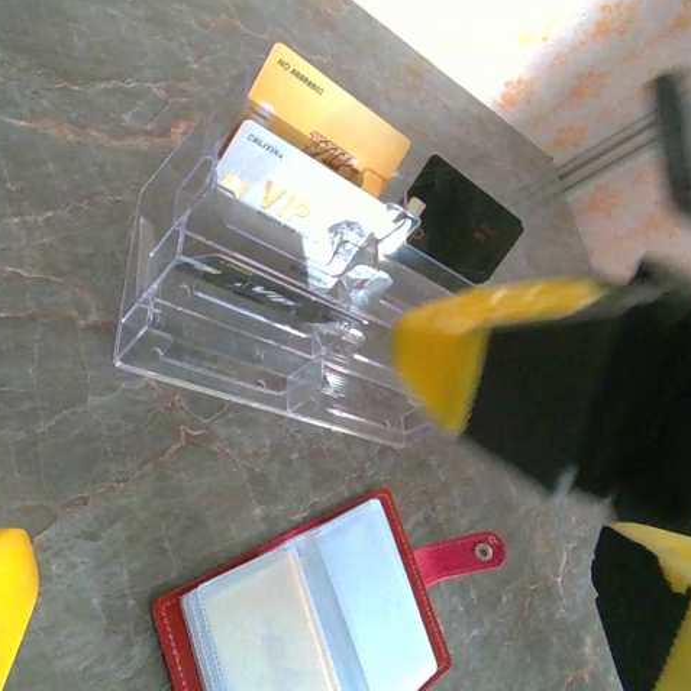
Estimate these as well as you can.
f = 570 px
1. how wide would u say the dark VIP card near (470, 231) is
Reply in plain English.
A grasp on the dark VIP card near (470, 231) requires a jaw opening of about 5 centimetres.
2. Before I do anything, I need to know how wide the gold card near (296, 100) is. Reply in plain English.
Measured across, the gold card near (296, 100) comes to 3 centimetres.
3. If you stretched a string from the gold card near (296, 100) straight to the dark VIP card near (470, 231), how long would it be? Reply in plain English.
Straight-line distance, the gold card near (296, 100) to the dark VIP card near (470, 231): 13 centimetres.
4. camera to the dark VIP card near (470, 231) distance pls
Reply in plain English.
The dark VIP card near (470, 231) appears at a camera distance of 32 centimetres.
